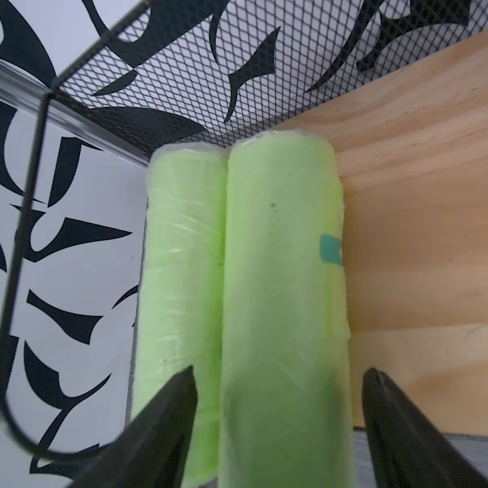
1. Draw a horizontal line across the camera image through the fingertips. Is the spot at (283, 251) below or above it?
above
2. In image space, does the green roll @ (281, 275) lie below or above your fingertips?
above
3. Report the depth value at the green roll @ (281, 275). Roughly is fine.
9 cm
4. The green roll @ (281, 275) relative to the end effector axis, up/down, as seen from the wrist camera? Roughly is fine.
4 cm up
